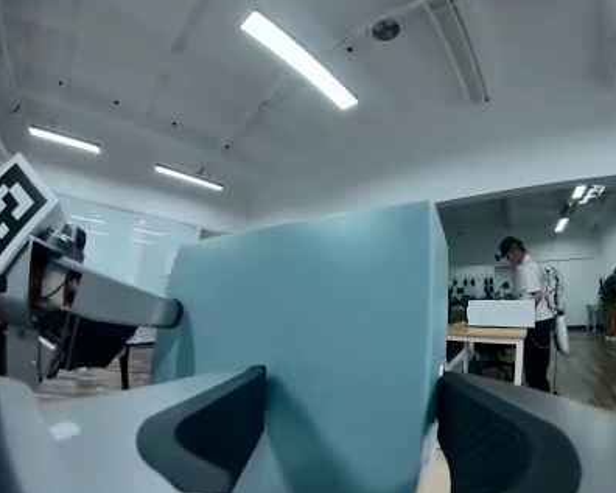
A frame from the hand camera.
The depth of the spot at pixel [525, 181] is 1.69 meters.
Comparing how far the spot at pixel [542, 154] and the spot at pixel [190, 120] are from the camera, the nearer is the spot at pixel [542, 154].
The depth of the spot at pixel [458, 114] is 2.30 meters.
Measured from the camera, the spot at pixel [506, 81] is 1.75 meters away.
